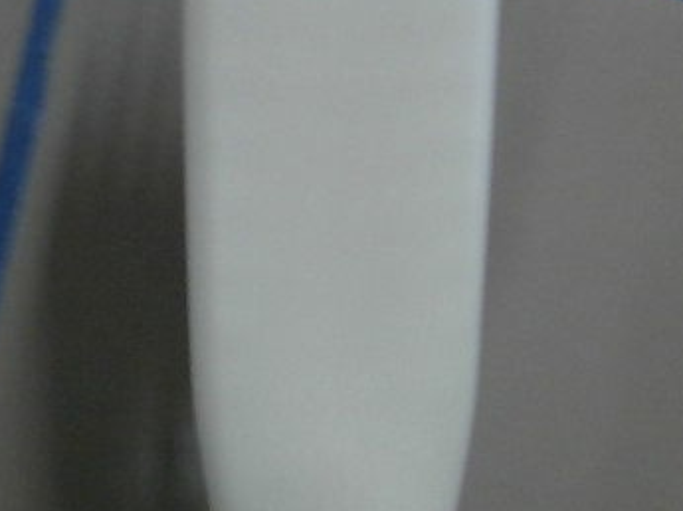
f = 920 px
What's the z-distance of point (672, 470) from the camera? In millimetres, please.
311 millimetres
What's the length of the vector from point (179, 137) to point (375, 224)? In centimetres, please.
16.8 centimetres
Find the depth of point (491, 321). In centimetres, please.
29.5 centimetres
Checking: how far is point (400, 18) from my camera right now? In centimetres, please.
11.4 centimetres
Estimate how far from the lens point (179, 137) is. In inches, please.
10.7 inches
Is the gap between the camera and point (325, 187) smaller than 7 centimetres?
nope
